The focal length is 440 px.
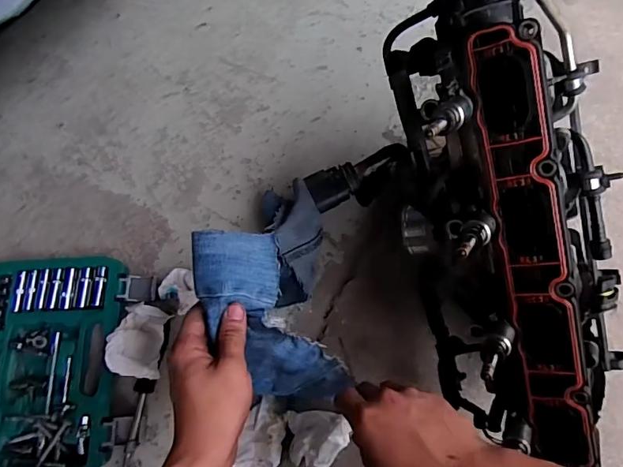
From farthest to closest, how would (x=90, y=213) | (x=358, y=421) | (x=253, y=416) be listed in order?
(x=90, y=213) > (x=253, y=416) > (x=358, y=421)

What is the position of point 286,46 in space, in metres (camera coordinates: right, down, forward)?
(-0.039, -0.285, 0.670)

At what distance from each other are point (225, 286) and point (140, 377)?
211 mm

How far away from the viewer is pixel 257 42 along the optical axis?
67.7 centimetres

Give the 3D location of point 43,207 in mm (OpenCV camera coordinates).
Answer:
(-378, -36, 621)

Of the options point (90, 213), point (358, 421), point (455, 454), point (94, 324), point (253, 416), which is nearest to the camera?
point (455, 454)

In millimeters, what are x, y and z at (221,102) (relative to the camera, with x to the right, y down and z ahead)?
(-131, -191, 642)

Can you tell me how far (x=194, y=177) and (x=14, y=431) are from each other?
0.373 meters

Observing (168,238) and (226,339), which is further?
(168,238)

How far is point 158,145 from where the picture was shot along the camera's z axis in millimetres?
630

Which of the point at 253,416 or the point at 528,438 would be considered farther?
the point at 253,416

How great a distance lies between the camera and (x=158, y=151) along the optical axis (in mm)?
627

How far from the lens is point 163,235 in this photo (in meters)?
0.586

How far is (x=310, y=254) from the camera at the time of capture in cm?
52.3

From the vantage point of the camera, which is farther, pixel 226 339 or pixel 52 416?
pixel 52 416

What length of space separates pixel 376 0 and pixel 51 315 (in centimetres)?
64.4

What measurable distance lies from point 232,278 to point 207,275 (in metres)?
0.024

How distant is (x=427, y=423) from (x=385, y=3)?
0.611 metres

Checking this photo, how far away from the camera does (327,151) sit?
607mm

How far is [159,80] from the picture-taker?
0.659 m

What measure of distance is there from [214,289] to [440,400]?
202mm

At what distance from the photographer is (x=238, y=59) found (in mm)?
668

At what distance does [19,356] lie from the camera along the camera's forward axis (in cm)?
54.2
